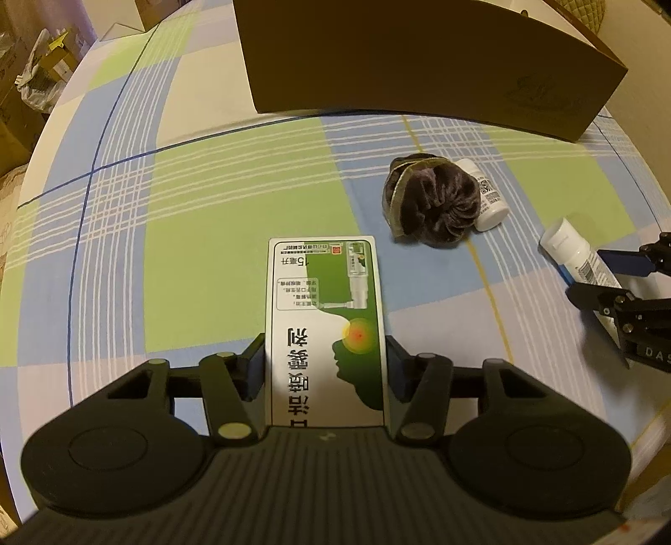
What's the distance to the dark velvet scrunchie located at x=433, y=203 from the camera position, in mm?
roughly 165 mm
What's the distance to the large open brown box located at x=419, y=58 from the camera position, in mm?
roughly 187 mm
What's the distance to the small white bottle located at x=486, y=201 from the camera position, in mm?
roughly 179 mm
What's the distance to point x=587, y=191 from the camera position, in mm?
roughly 219 mm
